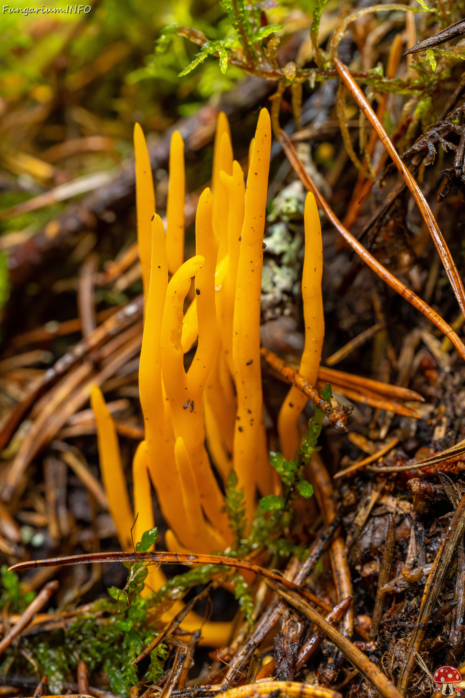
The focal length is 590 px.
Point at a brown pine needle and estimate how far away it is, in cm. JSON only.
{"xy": [170, 560], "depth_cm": 6.7}
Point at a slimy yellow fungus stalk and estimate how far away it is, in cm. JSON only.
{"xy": [249, 329], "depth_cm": 6.9}
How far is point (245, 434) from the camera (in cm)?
7.6
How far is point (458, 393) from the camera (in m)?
0.077
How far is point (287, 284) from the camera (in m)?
0.088
